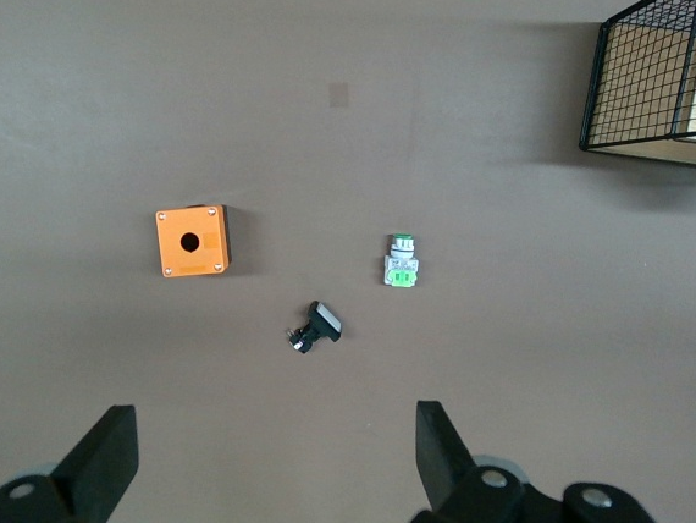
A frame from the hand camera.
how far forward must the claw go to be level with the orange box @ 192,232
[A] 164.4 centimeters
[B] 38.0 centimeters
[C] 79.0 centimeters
[B] 38.0 centimeters
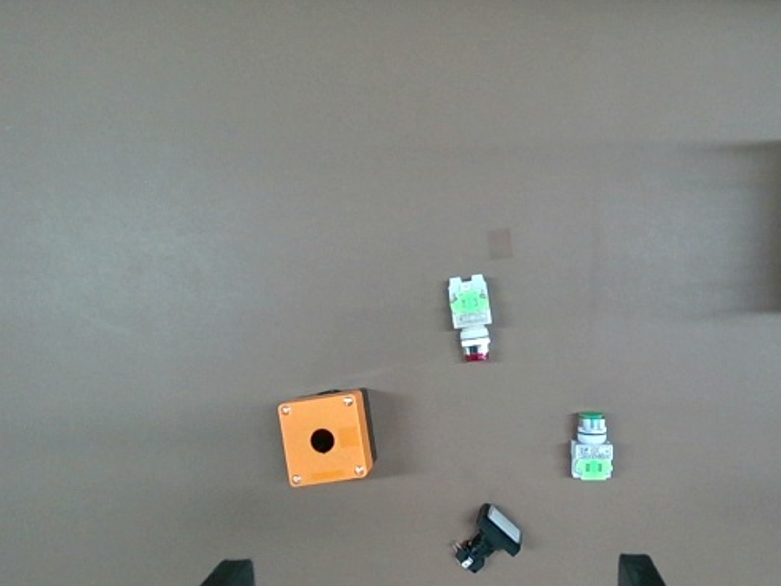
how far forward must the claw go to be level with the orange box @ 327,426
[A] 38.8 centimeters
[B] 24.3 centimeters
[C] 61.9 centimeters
[A] 38.8 centimeters
